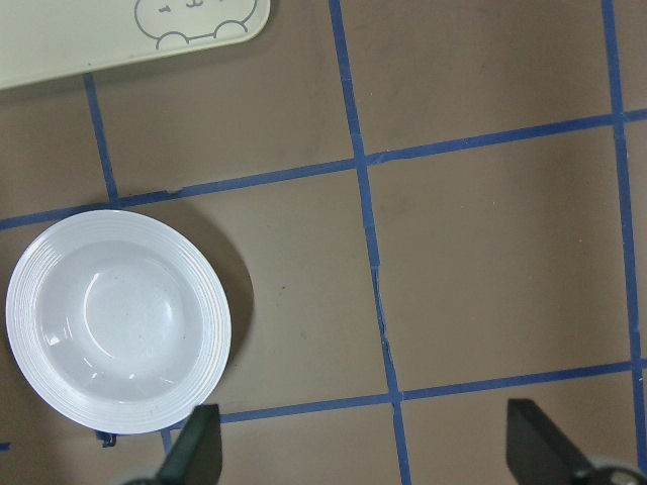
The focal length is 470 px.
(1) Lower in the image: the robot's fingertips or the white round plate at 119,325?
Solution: the robot's fingertips
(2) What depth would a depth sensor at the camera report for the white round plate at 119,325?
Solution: roughly 47.7 centimeters
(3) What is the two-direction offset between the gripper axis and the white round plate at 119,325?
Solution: left by 22.3 centimeters, down by 5.6 centimeters
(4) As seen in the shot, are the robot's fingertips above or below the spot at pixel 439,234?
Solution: below
